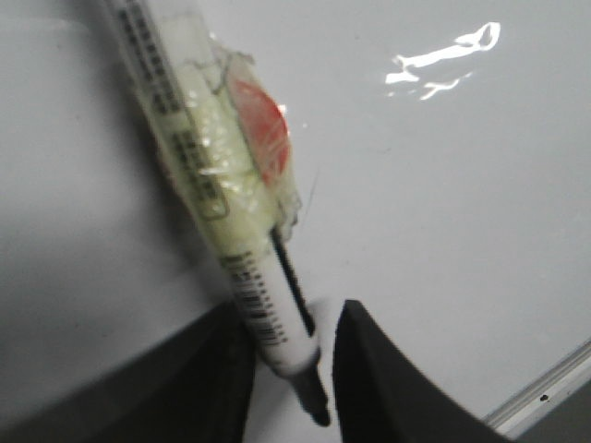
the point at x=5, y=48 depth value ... 7.8 cm
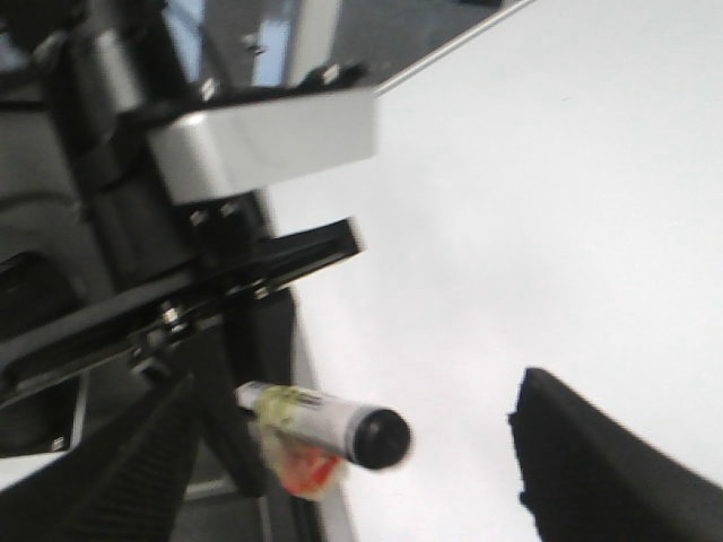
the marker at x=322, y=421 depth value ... 17.7 cm
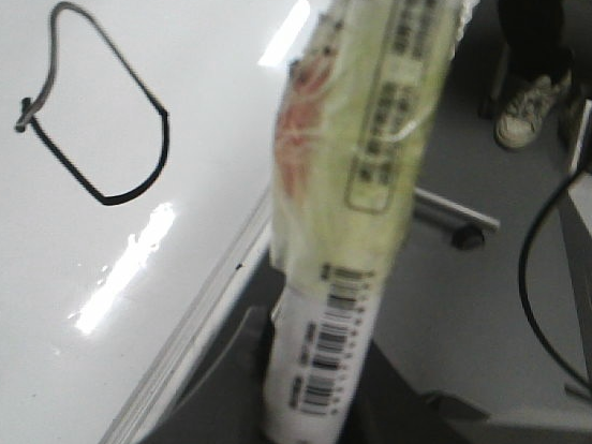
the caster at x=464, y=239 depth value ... 131.2 cm
